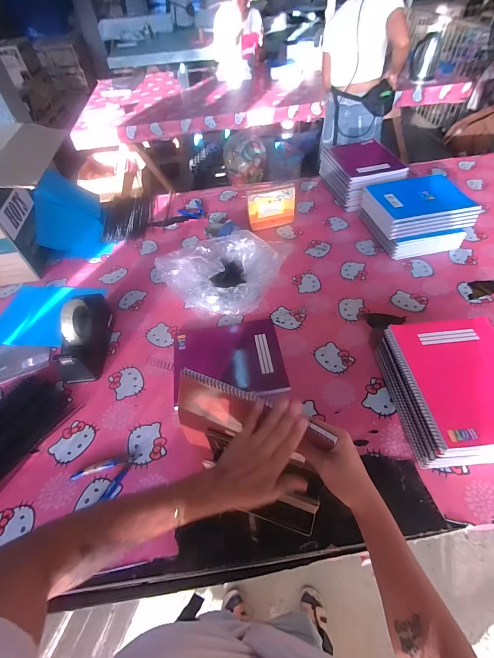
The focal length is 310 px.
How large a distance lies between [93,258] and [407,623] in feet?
3.733

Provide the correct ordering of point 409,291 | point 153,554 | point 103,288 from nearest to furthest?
point 153,554, point 409,291, point 103,288

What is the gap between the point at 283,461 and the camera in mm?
424

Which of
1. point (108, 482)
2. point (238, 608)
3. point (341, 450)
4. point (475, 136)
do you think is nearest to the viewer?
point (341, 450)

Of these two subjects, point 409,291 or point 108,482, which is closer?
point 108,482

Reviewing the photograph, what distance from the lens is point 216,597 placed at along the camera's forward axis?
46.38 inches

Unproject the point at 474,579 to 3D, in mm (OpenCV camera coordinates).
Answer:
(865, 952, 1192)

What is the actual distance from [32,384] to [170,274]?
0.404 meters

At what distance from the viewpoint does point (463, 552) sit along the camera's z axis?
124.6 cm

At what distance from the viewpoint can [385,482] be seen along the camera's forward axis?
1.854 ft

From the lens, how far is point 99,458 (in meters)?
0.617

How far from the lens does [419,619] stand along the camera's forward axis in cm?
33.5

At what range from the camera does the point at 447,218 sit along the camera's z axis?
904mm

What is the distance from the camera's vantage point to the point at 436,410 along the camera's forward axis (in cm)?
53.3

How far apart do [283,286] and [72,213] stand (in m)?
0.835

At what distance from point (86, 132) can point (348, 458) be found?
8.219 feet

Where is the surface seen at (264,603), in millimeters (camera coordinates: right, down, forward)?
(64, 1029, 1176)

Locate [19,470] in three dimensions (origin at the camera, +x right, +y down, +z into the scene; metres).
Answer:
(-0.442, 0.275, 0.610)

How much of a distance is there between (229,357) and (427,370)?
0.407m

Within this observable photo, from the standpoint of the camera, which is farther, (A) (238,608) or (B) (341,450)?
(A) (238,608)

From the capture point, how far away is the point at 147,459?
2.006 feet

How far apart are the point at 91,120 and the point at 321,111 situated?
154.1 cm

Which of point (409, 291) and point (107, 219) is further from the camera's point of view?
point (107, 219)
